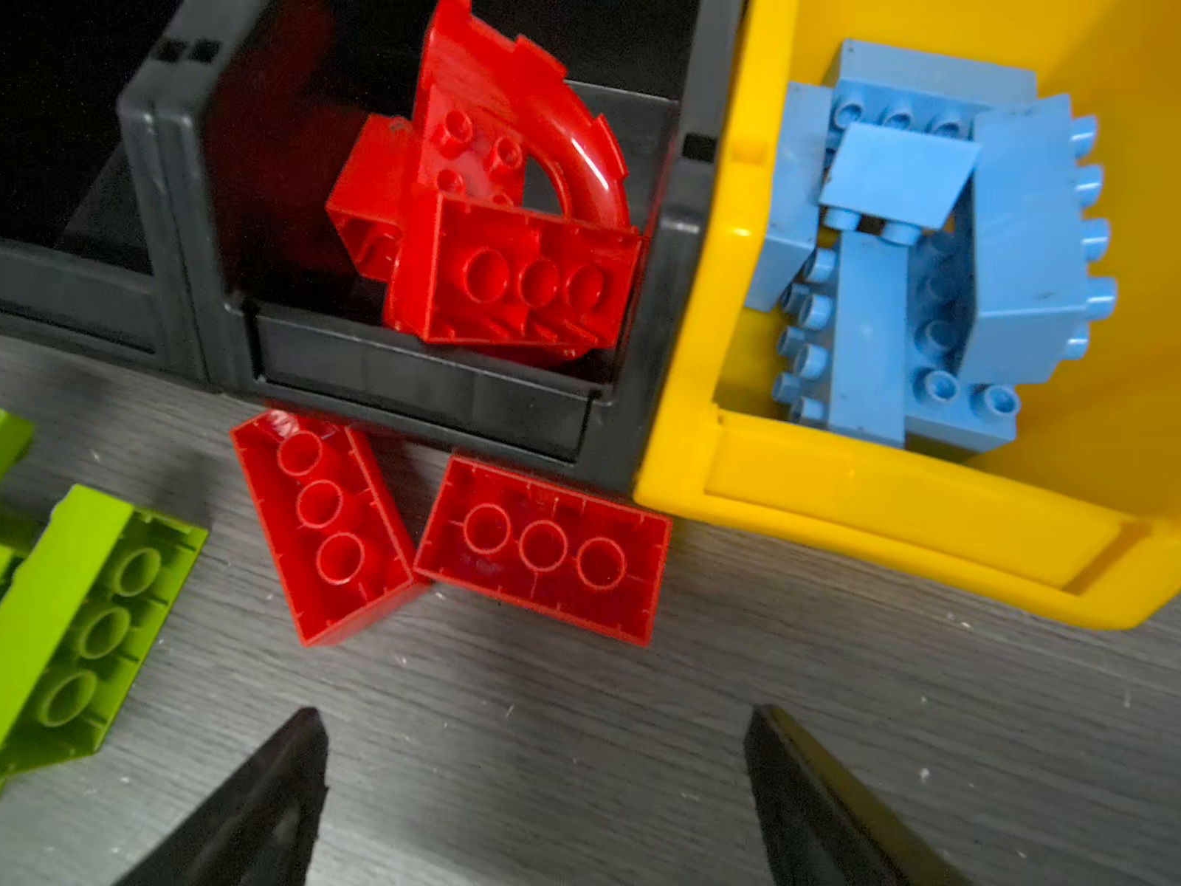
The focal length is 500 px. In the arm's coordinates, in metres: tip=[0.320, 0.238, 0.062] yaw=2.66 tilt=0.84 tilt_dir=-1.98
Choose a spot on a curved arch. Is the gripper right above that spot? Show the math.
Curved arch: at (576, 153)
Where the gripper would land: (549, 704)
Offset right in the picture ≈ 0.012 m
Offset up in the picture ≈ 0.154 m
Picture right, in the arm's axes = (cos(yaw), sin(yaw)) = (cos(2.66), sin(2.66)) = (-0.886, 0.463)
Picture up, in the arm's axes = (-sin(yaw), cos(yaw)) = (-0.463, -0.886)
Move = offset right * picture right + offset up * picture up = 0.012 * (-0.886, 0.463) + 0.154 * (-0.463, -0.886) = (-0.082, -0.131) m
New position = tip + move = (0.320, 0.238) + (-0.082, -0.131) = (0.238, 0.107) m
Length of the move = sqrt((-0.082)^2 + (-0.131)^2) = 0.155 m
Lined up (within 0.02 m)? 0.155 >= 0.02, so no
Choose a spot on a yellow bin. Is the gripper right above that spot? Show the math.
Yellow bin: at (861, 492)
Where the gripper would land: (549, 704)
Offset right in the picture ≈ 0.077 m
Offset up in the picture ≈ 0.046 m
Picture right, in the arm's axes = (cos(yaw), sin(yaw)) = (cos(2.66), sin(2.66)) = (-0.886, 0.463)
Picture up, in the arm's axes = (-sin(yaw), cos(yaw)) = (-0.463, -0.886)
Move = offset right * picture right + offset up * picture up = 0.077 * (-0.886, 0.463) + 0.046 * (-0.463, -0.886) = (-0.090, -0.005) m
New position = tip + move = (0.320, 0.238) + (-0.090, -0.005) = (0.230, 0.233) m
Length of the move = sqrt((-0.090)^2 + (-0.005)^2) = 0.090 m
Lined up (within 0.02 m)? 0.090 >= 0.02, so no
